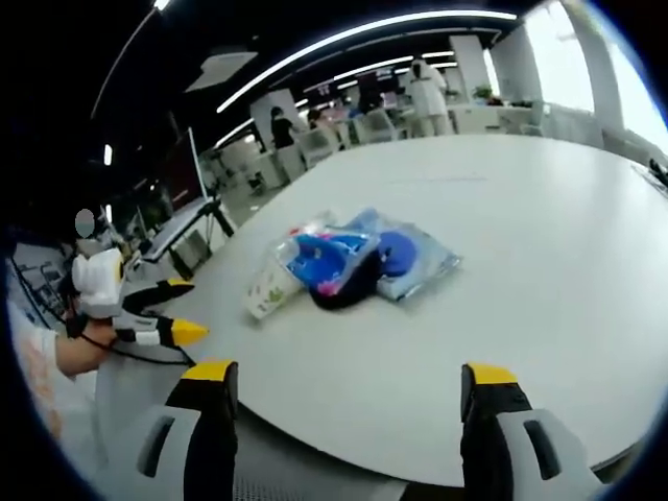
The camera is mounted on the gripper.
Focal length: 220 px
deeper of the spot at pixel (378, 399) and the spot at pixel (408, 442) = the spot at pixel (378, 399)
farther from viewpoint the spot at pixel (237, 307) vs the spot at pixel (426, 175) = the spot at pixel (426, 175)
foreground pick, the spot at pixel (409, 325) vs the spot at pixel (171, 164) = the spot at pixel (409, 325)
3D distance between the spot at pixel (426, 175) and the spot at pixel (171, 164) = 33.2 inches
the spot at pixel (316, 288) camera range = 11.6 inches
